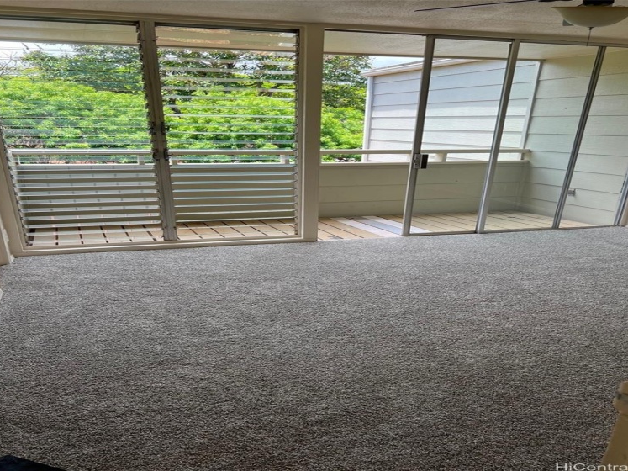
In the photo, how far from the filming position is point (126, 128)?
10.7ft

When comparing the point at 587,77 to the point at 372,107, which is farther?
the point at 372,107

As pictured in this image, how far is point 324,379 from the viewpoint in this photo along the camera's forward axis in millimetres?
1807

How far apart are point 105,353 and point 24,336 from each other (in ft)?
1.77

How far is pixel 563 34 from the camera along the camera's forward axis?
3.57 m

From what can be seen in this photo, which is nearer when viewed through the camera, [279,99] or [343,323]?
[343,323]

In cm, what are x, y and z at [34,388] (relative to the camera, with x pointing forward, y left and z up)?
(172, 125, -68)

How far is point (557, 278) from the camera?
9.96 feet

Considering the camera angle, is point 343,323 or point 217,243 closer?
point 343,323

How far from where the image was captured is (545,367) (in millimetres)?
1908

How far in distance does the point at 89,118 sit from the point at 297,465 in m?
3.12

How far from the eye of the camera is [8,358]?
1937 millimetres

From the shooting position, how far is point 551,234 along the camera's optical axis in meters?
4.32

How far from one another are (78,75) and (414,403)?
338cm

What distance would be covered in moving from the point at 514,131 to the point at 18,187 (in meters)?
4.81

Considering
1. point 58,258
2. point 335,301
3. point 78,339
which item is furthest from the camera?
point 58,258

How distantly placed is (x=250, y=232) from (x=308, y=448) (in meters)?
3.02

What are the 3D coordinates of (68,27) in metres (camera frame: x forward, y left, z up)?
(2.98, 1.90, 1.62)

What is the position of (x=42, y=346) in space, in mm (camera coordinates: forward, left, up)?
(2048, 1447, -590)

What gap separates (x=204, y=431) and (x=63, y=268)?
7.60ft

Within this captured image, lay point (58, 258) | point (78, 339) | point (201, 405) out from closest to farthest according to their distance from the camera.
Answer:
point (201, 405) < point (78, 339) < point (58, 258)

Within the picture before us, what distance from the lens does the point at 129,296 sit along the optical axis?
264cm

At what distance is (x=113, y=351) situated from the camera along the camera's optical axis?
79.3 inches
